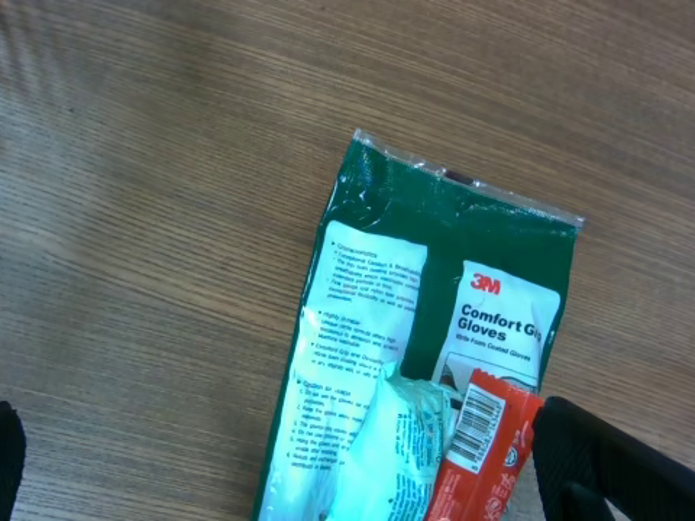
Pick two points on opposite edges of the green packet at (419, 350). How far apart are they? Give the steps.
True span ≈ 12.7 cm
Edges: (297, 321), (540, 380)
Apparent span = √((540 − 297)² + (380 − 321)²) = 250 px
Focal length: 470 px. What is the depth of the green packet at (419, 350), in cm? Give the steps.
Distance from the camera = focal length × true span ÷ apparent span = 470 × 12.7 ÷ 250 = 23.9 cm
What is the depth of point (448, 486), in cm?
18.7
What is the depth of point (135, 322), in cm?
22.1
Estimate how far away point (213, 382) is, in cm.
22.4
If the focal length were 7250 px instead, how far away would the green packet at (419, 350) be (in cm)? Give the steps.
Distance from the camera = focal length × true span ÷ apparent span = 7250 × 12.7 ÷ 250 = 368.3 cm
